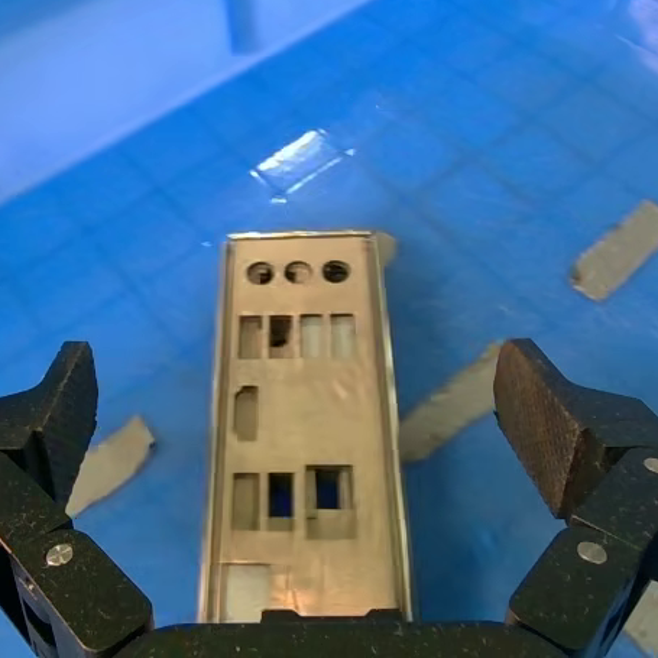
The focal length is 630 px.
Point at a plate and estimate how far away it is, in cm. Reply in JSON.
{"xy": [302, 441], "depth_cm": 15.4}
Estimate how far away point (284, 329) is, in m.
0.174
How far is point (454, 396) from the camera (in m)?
0.173
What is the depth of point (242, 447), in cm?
15.4
